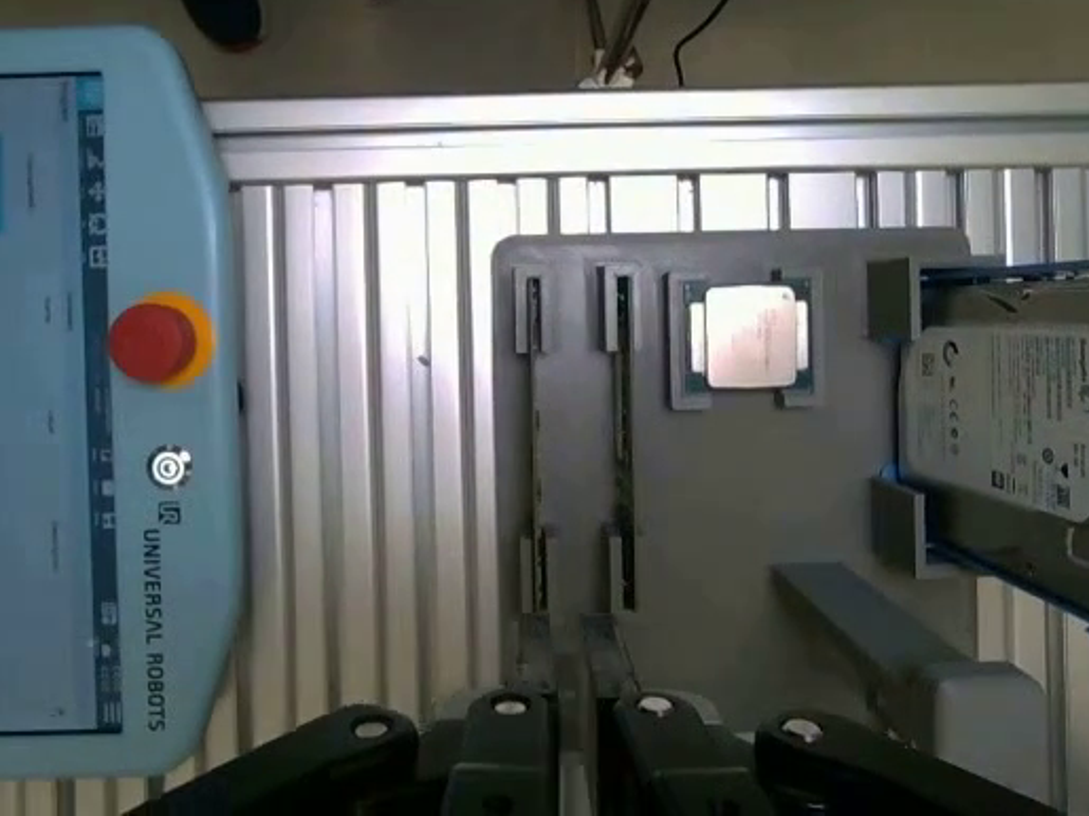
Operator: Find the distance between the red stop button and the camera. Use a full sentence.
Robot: Looking through the camera, the red stop button is about 0.302 metres away.
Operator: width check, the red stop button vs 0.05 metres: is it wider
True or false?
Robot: False
